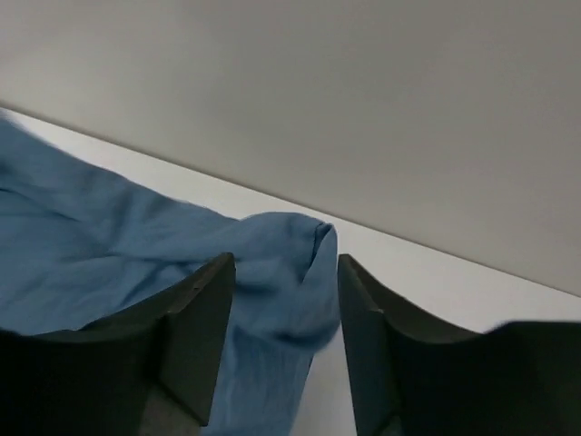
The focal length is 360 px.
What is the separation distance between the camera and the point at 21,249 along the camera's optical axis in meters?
0.408

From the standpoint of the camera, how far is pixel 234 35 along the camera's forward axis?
33.0cm

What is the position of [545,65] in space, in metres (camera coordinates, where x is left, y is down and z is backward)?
(-0.175, -0.106, -0.250)

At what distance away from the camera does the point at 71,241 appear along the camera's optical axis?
41.9 cm

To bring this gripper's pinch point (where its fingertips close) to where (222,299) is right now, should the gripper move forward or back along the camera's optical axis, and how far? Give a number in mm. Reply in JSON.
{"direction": "back", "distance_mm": 34}

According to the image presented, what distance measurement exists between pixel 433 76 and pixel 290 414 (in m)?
0.323

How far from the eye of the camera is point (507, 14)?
234 mm

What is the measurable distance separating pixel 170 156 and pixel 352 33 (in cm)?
36.4

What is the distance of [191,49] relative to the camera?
364mm

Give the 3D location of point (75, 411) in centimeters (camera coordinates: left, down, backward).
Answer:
(3.0, 2.7, -4.8)

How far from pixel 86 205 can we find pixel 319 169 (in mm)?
292

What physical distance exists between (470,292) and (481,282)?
0.021m

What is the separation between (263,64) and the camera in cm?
34.4

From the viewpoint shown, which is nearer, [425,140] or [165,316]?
[165,316]

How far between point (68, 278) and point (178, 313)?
38.2 cm

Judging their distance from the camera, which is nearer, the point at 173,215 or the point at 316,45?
the point at 316,45

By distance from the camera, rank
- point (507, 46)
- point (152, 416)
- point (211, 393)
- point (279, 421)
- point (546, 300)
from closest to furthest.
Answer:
1. point (152, 416)
2. point (211, 393)
3. point (507, 46)
4. point (279, 421)
5. point (546, 300)

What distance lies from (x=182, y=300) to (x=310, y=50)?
27.9cm

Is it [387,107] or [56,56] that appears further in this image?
[56,56]

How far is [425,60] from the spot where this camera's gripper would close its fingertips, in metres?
0.220

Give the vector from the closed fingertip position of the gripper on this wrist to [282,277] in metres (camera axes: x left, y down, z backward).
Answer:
(0.011, 0.046, -0.224)

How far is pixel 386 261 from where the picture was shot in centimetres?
46.0

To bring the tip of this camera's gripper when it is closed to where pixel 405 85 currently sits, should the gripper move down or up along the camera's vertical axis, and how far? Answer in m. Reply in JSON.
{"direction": "up", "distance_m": 0.130}

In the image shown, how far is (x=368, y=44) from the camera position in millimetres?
287

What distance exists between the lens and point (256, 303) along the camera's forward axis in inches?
14.10

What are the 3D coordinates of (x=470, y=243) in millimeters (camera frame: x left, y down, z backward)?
(-212, 35, -436)

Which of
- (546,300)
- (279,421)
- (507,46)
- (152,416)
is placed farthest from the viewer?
(546,300)
